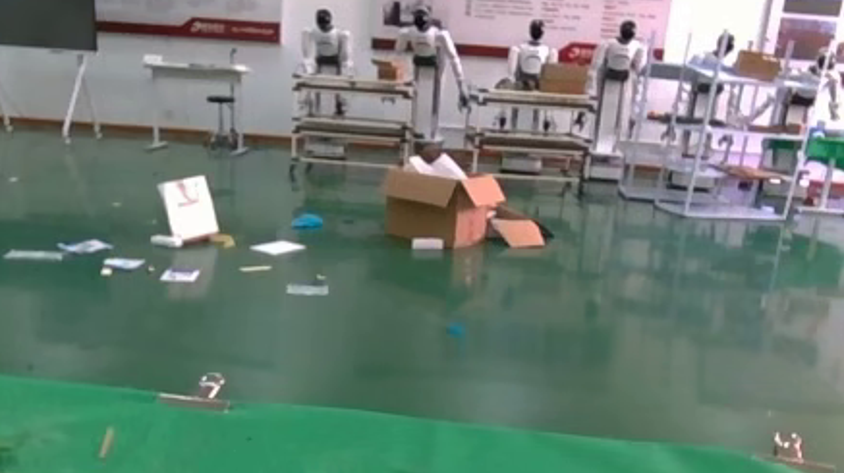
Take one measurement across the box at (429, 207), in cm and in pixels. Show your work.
True size ~ 58.5 cm
Opposite edges: (387, 204), (487, 213)
Size in the image = sqrt((487 - 387)**2 + (213 - 204)**2) = 100 px
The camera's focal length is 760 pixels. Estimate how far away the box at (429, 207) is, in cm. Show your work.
Depth = focal length * true size / size in the image = 760 * 58.5 / 100 = 444.6 cm
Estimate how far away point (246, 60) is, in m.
5.96
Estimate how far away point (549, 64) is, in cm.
549.5
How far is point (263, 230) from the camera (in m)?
4.42
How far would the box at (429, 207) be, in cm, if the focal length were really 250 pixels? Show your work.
Depth = focal length * true size / size in the image = 250 * 58.5 / 100 = 146.2 cm
